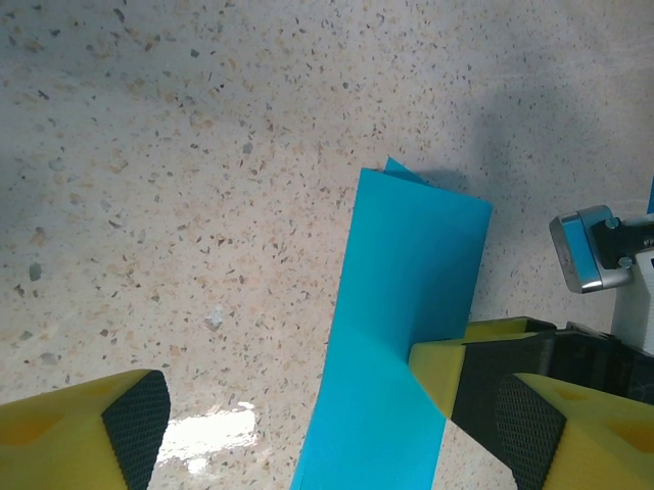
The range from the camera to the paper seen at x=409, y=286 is 21.7 cm.
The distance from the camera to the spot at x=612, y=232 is 18.5 cm.
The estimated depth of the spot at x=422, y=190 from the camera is 22.1 cm.
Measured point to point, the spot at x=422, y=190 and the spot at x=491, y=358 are 9.5 cm apart.
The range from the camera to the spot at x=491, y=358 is 17.8 cm.
